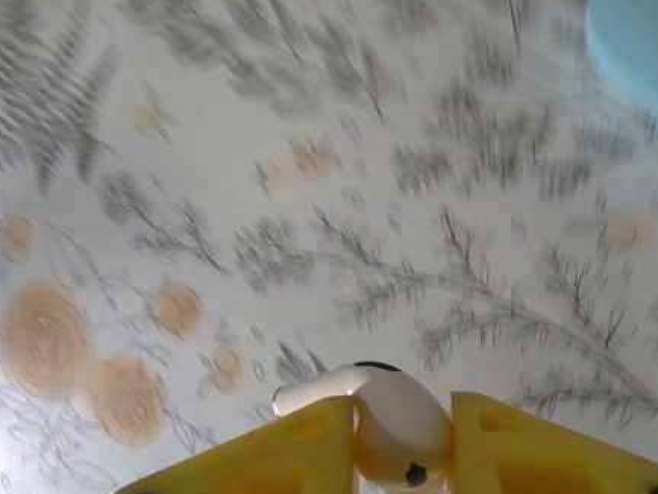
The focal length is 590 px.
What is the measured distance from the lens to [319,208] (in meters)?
0.190

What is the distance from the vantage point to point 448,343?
177 millimetres

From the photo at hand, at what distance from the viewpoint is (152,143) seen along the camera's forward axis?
212 mm

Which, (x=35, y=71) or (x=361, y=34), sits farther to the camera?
(x=35, y=71)

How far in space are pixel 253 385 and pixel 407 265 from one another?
2.57 inches

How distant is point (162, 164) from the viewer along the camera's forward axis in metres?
0.210

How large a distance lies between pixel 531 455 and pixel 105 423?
18.7 centimetres

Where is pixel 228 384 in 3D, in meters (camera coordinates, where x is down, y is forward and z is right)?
(0.045, 0.204, -0.033)

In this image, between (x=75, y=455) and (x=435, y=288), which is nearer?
(x=435, y=288)

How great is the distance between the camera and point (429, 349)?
179 millimetres

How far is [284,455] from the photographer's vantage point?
0.075 m

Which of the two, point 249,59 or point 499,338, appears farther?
point 249,59

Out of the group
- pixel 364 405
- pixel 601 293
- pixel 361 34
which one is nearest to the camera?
pixel 364 405

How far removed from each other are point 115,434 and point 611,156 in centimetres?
18.9

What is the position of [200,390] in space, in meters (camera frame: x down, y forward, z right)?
(0.048, 0.208, -0.042)

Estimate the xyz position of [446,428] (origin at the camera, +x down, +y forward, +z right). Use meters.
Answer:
(0.025, 0.083, 0.017)

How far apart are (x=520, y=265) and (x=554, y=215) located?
0.017m

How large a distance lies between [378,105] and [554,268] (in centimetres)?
7.2

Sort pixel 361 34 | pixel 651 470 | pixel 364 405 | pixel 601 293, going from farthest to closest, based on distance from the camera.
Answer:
pixel 361 34, pixel 601 293, pixel 364 405, pixel 651 470

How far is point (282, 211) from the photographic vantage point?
0.194 meters

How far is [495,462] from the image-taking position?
70mm

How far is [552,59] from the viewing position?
162mm
